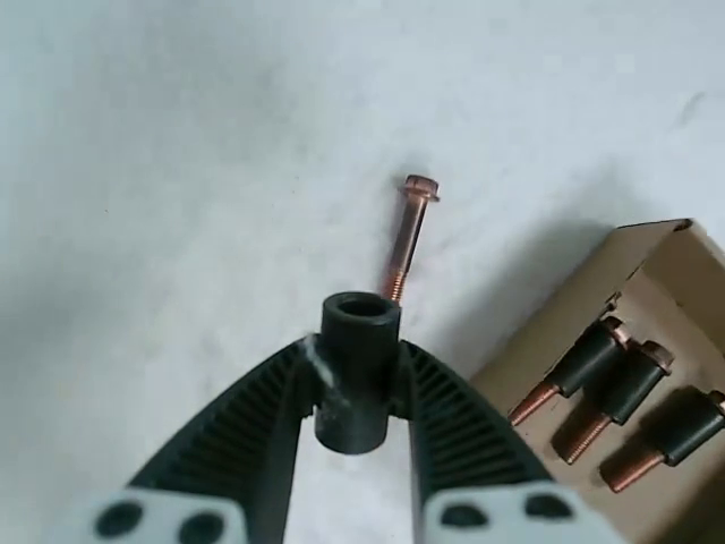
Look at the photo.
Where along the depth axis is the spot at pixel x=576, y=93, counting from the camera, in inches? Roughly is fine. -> 10 inches.
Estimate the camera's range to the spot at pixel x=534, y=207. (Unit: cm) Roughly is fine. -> 24 centimeters.
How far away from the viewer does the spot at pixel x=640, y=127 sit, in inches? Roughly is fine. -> 10 inches.
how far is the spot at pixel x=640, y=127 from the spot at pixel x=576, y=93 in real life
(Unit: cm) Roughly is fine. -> 4 centimeters.
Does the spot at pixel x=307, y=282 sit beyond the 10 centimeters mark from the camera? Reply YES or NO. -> YES.
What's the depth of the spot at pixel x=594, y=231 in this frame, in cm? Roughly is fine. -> 24 centimeters.
